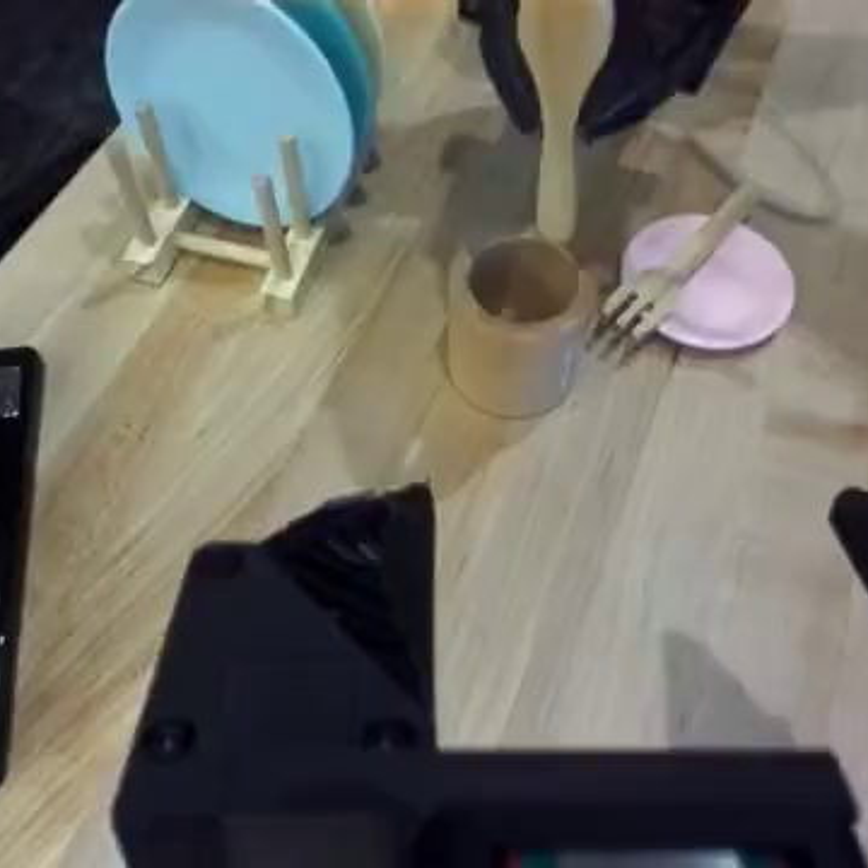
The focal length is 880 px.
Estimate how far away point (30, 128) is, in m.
1.53
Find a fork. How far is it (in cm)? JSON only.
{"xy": [640, 305], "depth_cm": 39.7}
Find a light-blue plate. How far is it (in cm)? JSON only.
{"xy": [210, 59], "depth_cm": 36.3}
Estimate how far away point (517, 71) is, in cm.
25.8
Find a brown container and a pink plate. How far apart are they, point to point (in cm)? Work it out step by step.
Brown container: at (522, 297), depth: about 37.9 cm
Pink plate: at (741, 290), depth: about 40.8 cm
Gap in the image plane: about 10.5 cm
Depth gap = 40.8 - 37.9 = 2.9 cm
Straight-line distance = sqrt(gap in the image plane^2 + depth gap^2) = sqrt(10.5^2 + 2.9^2) = 10.9 cm
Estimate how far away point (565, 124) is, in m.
0.25
